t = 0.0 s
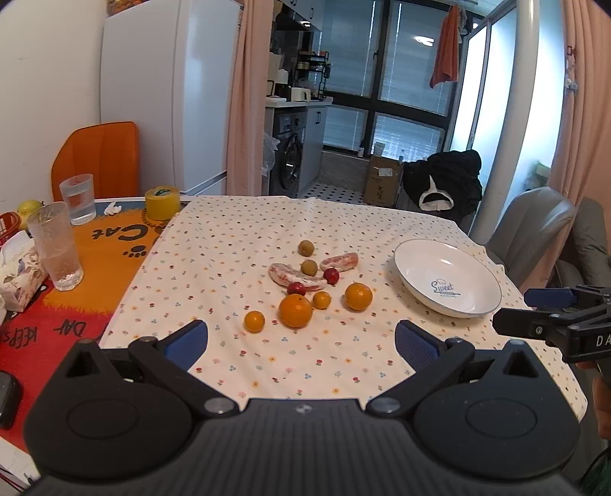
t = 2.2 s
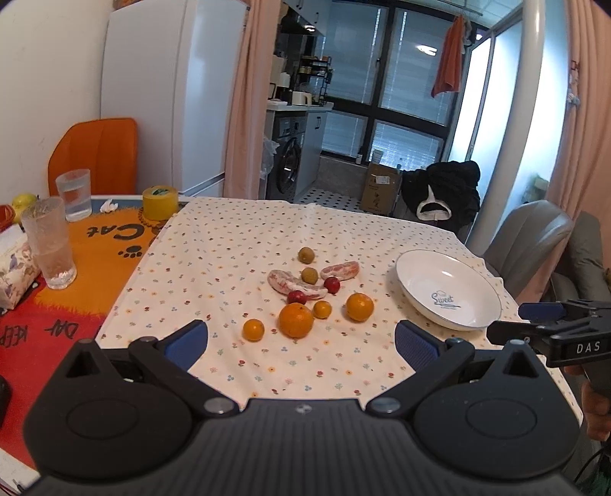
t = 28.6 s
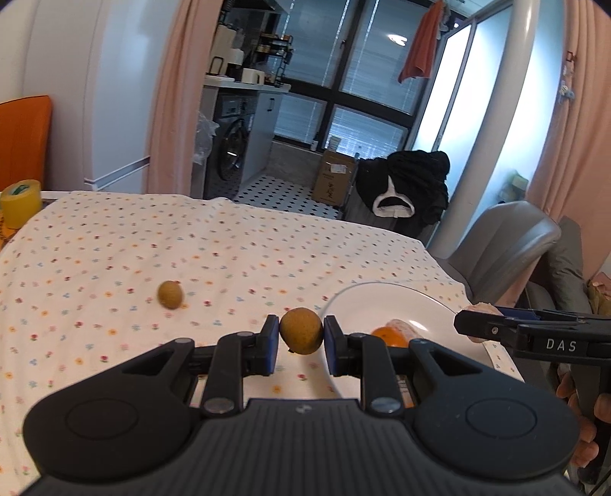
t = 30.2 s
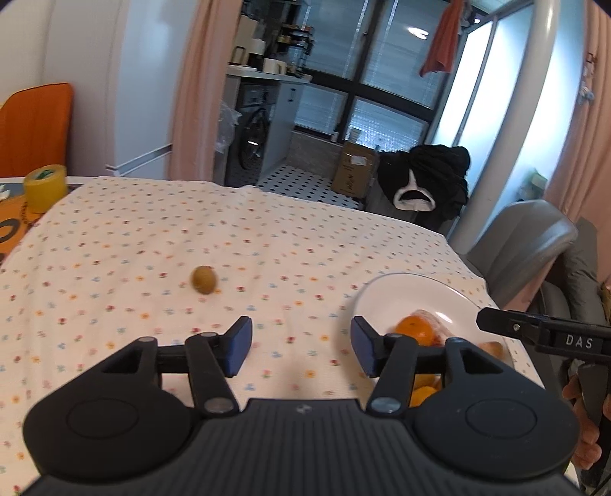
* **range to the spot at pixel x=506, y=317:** 16 centimeters
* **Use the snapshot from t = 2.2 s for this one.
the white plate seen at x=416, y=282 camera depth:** 46 centimeters
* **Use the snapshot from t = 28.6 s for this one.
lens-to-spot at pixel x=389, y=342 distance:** 25 centimeters
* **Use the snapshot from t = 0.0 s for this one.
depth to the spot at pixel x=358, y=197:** 279 centimeters
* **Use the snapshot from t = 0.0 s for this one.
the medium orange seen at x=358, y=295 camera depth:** 38 centimeters
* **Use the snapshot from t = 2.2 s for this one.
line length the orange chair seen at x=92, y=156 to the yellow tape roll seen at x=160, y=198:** 72 centimeters
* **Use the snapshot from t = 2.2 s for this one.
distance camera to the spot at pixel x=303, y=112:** 196 centimeters
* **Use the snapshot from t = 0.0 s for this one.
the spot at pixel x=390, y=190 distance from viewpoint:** 255 centimeters
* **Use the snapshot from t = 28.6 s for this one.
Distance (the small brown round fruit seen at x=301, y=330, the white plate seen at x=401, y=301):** 22 centimeters
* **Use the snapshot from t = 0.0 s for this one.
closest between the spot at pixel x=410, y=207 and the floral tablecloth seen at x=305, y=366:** the floral tablecloth seen at x=305, y=366
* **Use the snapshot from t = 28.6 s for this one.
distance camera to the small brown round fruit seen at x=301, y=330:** 13 centimeters
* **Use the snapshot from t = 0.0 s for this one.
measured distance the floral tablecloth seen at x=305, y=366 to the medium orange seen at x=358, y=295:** 13 centimeters
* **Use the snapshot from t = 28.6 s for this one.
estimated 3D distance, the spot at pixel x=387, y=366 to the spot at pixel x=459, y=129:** 173 centimeters
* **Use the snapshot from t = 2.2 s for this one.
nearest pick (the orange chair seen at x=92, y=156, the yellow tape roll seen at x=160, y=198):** the yellow tape roll
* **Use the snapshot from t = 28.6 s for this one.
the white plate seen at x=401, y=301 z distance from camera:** 32 centimeters
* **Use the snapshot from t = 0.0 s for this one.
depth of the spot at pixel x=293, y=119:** 185 centimeters
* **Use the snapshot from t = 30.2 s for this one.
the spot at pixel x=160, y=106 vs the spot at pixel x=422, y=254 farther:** the spot at pixel x=160, y=106
